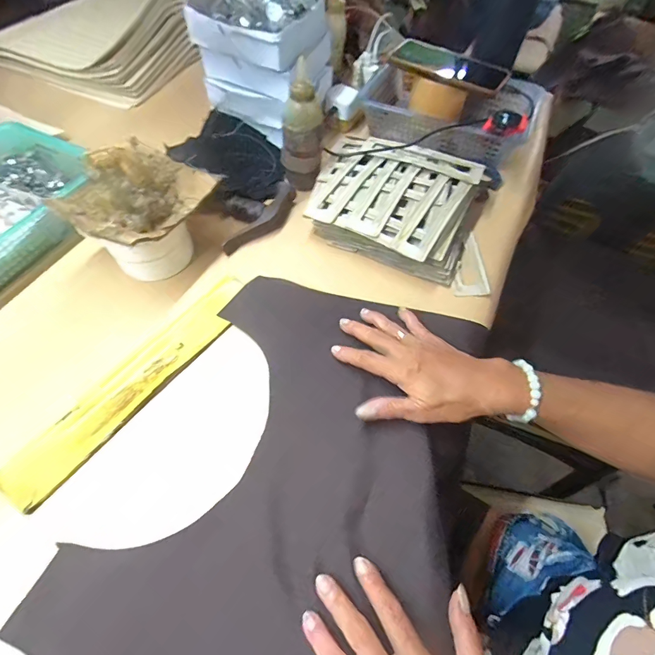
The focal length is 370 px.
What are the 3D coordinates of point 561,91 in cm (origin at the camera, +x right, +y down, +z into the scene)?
(70.8, -71.3, 111.5)

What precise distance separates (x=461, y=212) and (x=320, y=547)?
37.7cm

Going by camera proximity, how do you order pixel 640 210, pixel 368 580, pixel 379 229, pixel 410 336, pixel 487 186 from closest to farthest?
pixel 368 580 → pixel 410 336 → pixel 379 229 → pixel 487 186 → pixel 640 210

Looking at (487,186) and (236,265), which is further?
(487,186)

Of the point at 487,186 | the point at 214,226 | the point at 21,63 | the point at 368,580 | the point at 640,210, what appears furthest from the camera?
the point at 640,210

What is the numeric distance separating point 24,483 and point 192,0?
1.793ft

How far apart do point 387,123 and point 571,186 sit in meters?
0.50

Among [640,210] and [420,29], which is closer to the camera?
[640,210]

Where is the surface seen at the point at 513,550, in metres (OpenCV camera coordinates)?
(0.199, 0.239, 0.394)

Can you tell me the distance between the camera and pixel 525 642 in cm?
31.7

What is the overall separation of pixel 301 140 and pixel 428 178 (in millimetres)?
163

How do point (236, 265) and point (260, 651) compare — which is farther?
point (236, 265)

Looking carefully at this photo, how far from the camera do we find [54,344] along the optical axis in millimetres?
519

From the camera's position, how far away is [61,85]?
606 mm

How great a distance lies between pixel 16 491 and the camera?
299mm

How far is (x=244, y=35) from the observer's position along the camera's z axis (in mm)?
424

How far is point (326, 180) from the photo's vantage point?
1.520 ft

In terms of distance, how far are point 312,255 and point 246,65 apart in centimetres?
25.4

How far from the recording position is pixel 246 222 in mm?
473

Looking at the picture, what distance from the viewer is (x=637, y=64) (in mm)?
1049

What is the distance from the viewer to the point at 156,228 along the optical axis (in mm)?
371

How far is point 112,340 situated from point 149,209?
11.35 inches

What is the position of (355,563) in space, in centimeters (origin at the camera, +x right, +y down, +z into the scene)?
(2.0, 17.6, 27.4)
